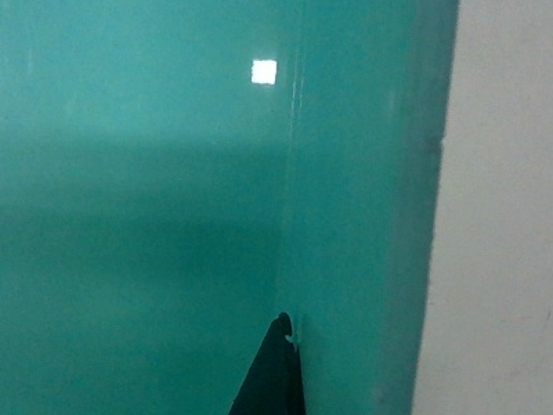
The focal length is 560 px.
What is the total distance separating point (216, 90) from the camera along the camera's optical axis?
0.142 metres

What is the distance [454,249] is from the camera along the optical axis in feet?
0.478

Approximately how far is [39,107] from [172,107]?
0.036 metres

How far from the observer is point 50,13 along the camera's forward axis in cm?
14.0

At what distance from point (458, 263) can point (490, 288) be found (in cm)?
1.1

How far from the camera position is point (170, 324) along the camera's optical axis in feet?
0.495

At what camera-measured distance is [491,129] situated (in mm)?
143

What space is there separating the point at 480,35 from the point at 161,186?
0.090 m

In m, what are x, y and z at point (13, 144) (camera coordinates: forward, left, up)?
(0.145, 0.071, 0.017)

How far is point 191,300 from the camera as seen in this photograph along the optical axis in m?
0.150

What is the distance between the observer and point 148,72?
0.142 m

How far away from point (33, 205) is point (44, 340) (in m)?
0.039

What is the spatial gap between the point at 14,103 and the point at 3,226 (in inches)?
1.34

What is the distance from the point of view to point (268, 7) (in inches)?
5.51

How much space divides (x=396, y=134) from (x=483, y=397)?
0.103m

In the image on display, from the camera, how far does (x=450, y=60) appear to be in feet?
0.268

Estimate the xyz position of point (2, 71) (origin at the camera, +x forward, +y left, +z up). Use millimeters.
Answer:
(142, 72, 36)

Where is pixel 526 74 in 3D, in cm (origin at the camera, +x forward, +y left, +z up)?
(14.2, -6.2, 3.3)
